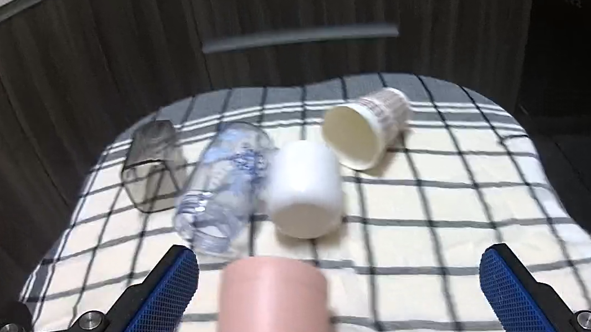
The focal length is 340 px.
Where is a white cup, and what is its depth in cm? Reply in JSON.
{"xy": [304, 183], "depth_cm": 26.7}
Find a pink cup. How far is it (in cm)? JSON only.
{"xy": [273, 330], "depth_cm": 16.5}
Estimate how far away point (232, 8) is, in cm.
88.3
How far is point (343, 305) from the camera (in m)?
0.239
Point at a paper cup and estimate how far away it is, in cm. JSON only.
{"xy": [359, 130], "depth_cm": 33.7}
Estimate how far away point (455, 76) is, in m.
1.008
